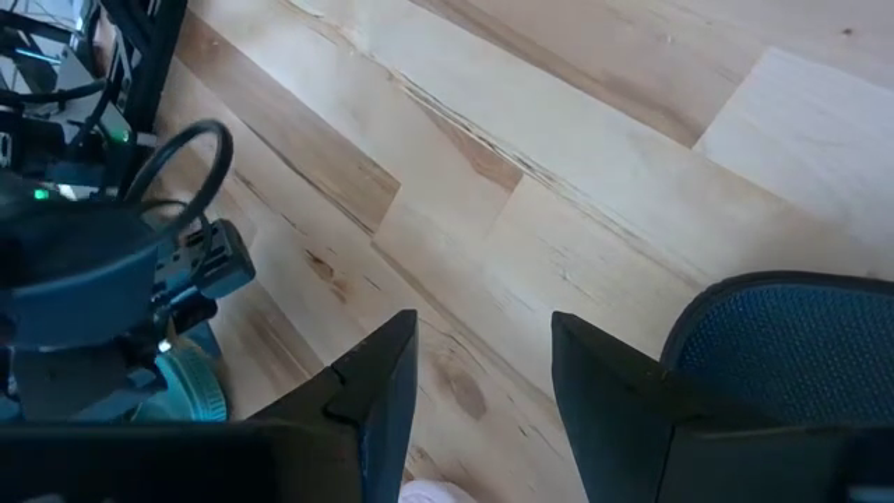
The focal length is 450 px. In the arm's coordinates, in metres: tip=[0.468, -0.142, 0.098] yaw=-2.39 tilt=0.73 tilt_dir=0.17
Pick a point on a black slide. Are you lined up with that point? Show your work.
Black slide: at (782, 348)
Spot straight below the gripper: (622, 304)
Offset right in the image ~ 0.057 m
Offset up in the image ~ -0.009 m
Image right, in the arm's axes = (cos(yaw), sin(yaw)) = (cos(-2.39), sin(-2.39)) = (-0.731, -0.683)
Image up, in the arm's axes = (-sin(yaw), cos(yaw)) = (0.683, -0.731)
Move = offset right * image right + offset up * image up = 0.057 * (-0.731, -0.683) + (-0.009) * (0.683, -0.731) = (-0.048, -0.032) m
Goal = tip + move = (0.468, -0.142) + (-0.048, -0.032) = (0.420, -0.174) m
Length of the move = sqrt((-0.048)**2 + (-0.032)**2) = 0.058 m
Lined up (within 0.02 m)? 0.058 >= 0.02, so no
